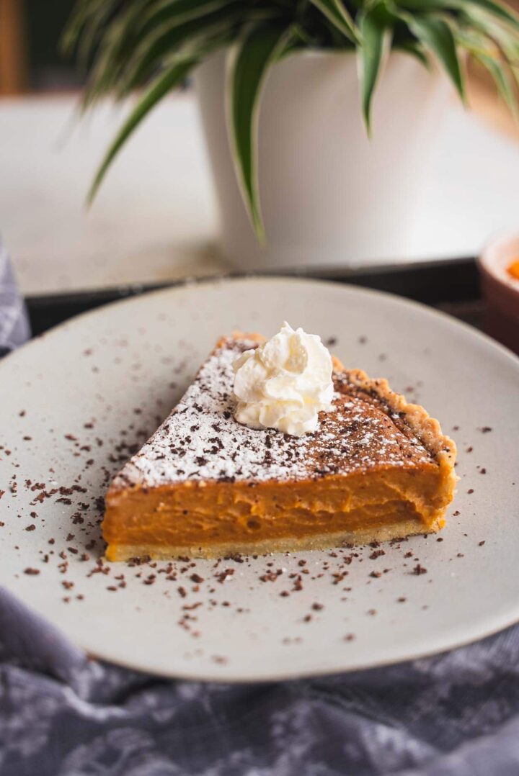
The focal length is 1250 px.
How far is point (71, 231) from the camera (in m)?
0.686
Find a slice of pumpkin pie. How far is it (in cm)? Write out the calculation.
Position in the image: (280, 461)
Edges: (112, 483), (447, 439)
Size in the image = sqrt((447 - 112)^2 + (483 - 439)^2) = 338 px
Actual size ≈ 12.0 cm
Depth = focal length * actual size / size in the image = 1250 * 12.0 / 338 = 44.4 cm
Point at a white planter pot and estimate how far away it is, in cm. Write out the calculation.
Position in the image: (326, 160)
Edges: (223, 232), (445, 79)
Size in the image = sqrt((445 - 223)^2 + (232 - 79)^2) = 270 px
Actual size ≈ 12.9 cm
Depth = focal length * actual size / size in the image = 1250 * 12.9 / 270 = 59.7 cm
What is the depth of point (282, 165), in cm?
59.4
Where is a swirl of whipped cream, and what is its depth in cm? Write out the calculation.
Position in the image: (285, 382)
Edges: (251, 427), (318, 337)
Size in the image = sqrt((318 - 251)^2 + (427 - 337)^2) = 112 px
Actual size ≈ 4.1 cm
Depth = focal length * actual size / size in the image = 1250 * 4.1 / 112 = 45.8 cm
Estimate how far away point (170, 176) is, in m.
0.766
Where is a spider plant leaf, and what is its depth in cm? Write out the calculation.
Position in the image: (247, 105)
Edges: (256, 26), (258, 238)
Size in the image = sqrt((258 - 256)^2 + (238 - 26)^2) = 212 px
Actual size ≈ 9.5 cm
Depth = focal length * actual size / size in the image = 1250 * 9.5 / 212 = 56.0 cm
